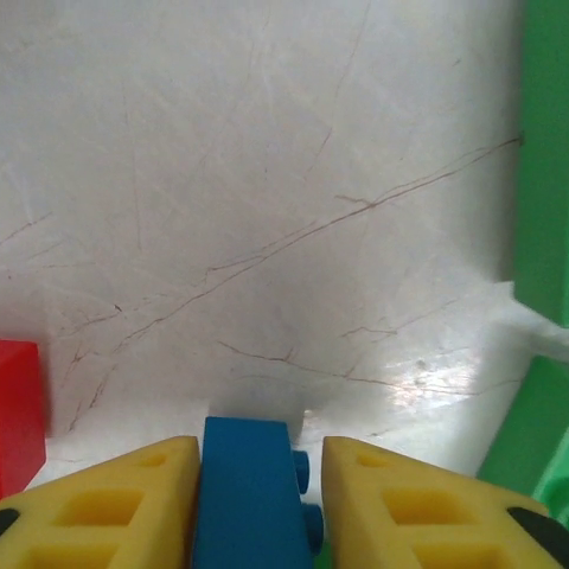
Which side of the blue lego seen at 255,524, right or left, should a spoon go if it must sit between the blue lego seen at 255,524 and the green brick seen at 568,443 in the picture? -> right
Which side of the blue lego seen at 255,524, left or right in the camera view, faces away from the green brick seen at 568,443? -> left
